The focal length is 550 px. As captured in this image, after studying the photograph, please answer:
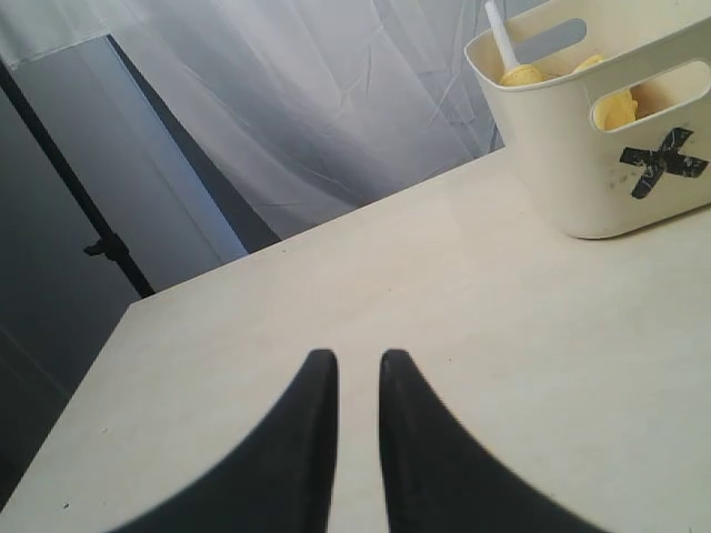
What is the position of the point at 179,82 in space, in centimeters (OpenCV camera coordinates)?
(-27.9, -25.4, 88.0)

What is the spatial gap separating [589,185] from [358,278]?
0.793ft

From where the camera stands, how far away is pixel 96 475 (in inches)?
18.79

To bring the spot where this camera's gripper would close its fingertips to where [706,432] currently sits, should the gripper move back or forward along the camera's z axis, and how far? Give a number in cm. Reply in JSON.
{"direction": "forward", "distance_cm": 16.4}

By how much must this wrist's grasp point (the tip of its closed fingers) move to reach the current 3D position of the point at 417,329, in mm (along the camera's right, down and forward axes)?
(51, 41, 333)

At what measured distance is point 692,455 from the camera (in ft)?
0.910

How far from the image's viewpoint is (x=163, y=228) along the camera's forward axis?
1.100 m

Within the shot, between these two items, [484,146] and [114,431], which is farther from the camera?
[484,146]

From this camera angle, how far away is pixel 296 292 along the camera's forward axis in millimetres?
596

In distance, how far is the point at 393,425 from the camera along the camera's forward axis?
0.296 feet

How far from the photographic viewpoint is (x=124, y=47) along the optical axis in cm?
85.7

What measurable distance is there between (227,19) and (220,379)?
1.721 ft

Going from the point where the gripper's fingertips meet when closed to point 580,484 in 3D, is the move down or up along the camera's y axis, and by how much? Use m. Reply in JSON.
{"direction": "down", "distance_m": 0.096}

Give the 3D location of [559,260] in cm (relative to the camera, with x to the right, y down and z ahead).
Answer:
(16.8, 1.5, 44.9)

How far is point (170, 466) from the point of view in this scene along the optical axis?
1.457 feet

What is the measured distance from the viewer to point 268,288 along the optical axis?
633mm

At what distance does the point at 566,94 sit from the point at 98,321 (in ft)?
3.348

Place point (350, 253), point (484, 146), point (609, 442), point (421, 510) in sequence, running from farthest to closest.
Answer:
point (484, 146), point (350, 253), point (609, 442), point (421, 510)

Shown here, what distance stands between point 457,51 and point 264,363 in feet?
1.676

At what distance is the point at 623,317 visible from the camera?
1.216ft

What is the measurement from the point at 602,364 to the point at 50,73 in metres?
0.879

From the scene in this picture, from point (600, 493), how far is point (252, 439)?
0.868ft

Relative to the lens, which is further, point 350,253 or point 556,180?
point 350,253

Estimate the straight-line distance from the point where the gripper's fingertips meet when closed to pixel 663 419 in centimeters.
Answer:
25.4

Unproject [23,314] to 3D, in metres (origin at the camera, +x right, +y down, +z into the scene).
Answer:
(-0.672, 0.149, 1.124)

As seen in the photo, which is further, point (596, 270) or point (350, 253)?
point (350, 253)

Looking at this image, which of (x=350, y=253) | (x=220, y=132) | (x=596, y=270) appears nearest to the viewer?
(x=596, y=270)
